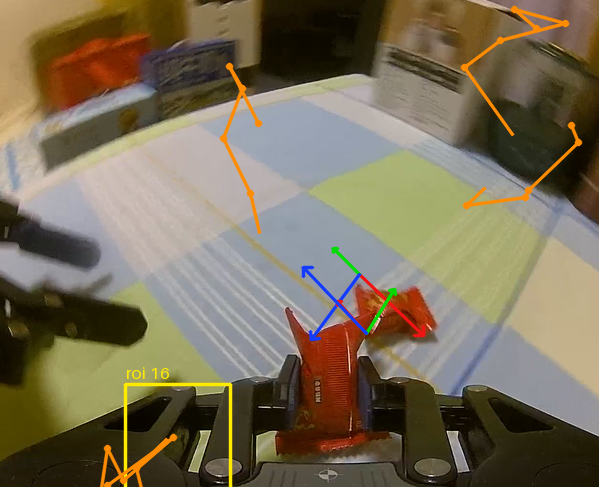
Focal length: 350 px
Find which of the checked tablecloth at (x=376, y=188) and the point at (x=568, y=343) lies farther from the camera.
The checked tablecloth at (x=376, y=188) is more distant.
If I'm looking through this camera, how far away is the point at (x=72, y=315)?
Its depth is about 10.6 centimeters.
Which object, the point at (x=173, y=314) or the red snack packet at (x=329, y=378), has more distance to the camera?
The point at (x=173, y=314), by depth.
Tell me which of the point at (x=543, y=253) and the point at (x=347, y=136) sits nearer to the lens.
It's the point at (x=543, y=253).
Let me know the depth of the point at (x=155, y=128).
Maybe 35.9 centimeters.
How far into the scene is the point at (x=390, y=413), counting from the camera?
Around 8.4 centimeters.
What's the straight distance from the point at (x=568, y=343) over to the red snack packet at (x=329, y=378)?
It's about 18.1 centimeters.
